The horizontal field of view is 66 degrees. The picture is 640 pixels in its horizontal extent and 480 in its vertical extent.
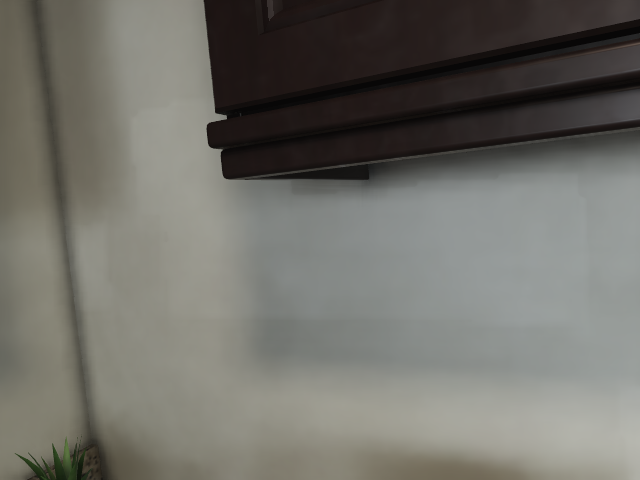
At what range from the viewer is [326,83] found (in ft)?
1.156

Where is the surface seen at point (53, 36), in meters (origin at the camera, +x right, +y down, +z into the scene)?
(-0.516, -0.394, 0.948)

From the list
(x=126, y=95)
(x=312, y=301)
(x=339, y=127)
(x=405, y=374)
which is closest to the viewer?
(x=339, y=127)

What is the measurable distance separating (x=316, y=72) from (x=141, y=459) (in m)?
0.894

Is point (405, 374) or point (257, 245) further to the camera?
point (257, 245)

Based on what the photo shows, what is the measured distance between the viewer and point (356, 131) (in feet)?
1.172

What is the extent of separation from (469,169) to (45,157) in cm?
80.6

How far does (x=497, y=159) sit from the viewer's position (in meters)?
0.617

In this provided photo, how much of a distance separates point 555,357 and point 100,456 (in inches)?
35.64

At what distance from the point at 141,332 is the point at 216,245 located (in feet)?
0.831

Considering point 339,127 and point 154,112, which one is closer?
point 339,127

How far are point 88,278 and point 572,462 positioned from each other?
0.882 metres

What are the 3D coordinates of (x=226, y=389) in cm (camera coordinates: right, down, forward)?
(-16.2, 25.9, 85.0)

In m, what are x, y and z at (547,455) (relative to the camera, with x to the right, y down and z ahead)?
(0.291, 0.276, 0.628)

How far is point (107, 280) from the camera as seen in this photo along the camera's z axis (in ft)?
3.127

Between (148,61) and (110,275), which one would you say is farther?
(110,275)

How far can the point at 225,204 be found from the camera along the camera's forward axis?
81.0cm

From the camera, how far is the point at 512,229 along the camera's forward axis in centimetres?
61.8

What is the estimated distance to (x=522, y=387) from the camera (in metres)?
0.632

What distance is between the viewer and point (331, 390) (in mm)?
758

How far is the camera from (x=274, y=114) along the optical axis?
1.227ft

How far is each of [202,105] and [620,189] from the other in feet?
2.018

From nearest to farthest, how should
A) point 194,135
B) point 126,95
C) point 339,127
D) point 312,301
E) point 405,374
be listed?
point 339,127
point 405,374
point 312,301
point 194,135
point 126,95
